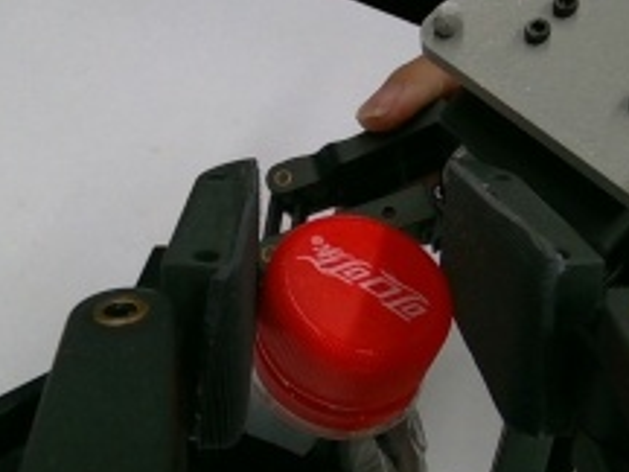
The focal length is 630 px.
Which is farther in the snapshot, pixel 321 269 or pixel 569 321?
pixel 321 269

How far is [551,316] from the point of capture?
0.077 metres

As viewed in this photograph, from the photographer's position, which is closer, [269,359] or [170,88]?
[269,359]

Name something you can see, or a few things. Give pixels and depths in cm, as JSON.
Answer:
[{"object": "red cap", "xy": [353, 321], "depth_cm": 10.2}]

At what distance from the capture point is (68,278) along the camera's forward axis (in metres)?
0.303

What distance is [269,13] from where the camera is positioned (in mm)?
484

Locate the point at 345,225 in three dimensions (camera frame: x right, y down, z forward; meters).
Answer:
(0.005, -0.002, 0.113)

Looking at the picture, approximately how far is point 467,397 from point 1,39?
0.349 metres

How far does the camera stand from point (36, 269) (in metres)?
0.301

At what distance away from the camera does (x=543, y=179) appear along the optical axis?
5.18 inches

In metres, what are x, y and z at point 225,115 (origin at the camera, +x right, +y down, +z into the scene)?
(-0.057, -0.077, 0.400)

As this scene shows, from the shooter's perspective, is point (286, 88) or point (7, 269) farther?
point (286, 88)

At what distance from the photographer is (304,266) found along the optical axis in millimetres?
104

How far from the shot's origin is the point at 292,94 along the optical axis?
0.429 metres

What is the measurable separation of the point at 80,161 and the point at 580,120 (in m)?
0.294

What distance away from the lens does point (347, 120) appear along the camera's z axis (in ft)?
1.402

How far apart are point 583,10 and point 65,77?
340 mm

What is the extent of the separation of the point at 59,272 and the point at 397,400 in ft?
0.788
